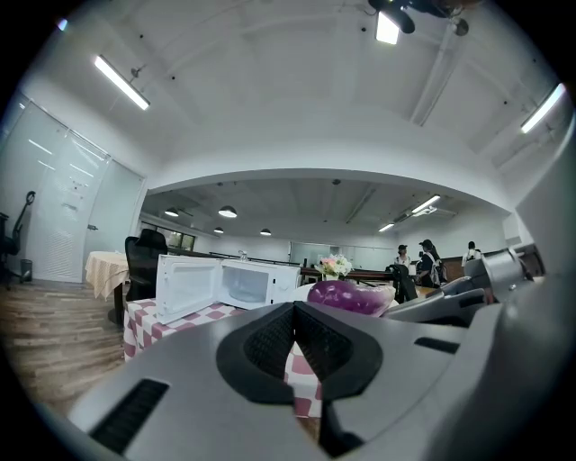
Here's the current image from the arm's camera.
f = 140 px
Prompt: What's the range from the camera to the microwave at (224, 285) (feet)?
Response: 2.4 feet

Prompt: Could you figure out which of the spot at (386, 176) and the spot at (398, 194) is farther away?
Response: The spot at (398, 194)

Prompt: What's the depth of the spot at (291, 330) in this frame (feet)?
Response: 0.3 feet

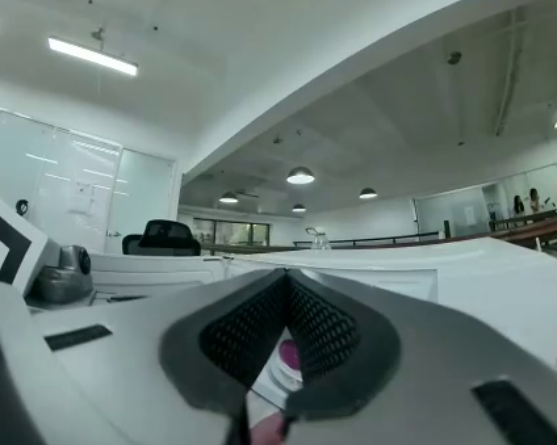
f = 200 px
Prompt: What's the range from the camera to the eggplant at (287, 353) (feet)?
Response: 1.1 feet

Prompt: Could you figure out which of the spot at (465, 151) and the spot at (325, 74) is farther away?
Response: The spot at (465, 151)

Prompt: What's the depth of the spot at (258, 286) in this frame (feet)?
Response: 0.3 feet

